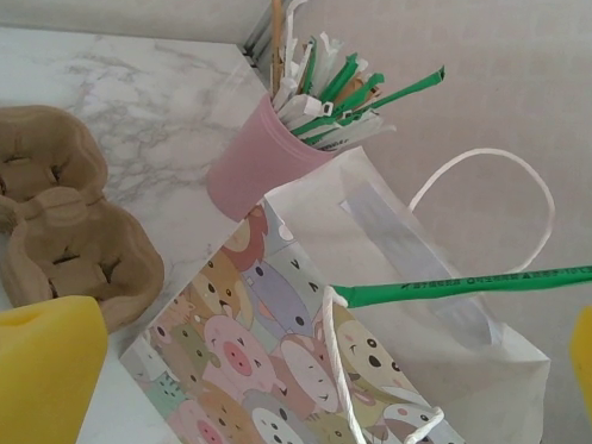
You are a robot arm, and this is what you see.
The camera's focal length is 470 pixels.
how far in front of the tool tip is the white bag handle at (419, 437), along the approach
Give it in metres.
0.06 m
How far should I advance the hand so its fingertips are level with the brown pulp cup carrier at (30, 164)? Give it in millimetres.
306 mm
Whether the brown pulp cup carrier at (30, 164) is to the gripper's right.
no
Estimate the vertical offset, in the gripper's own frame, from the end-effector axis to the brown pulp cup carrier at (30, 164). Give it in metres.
0.13 m down
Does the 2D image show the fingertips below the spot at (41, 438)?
no
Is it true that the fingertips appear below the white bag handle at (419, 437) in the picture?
no
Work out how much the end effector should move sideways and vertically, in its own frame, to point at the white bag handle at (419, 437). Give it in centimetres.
4 cm to the right, 13 cm down
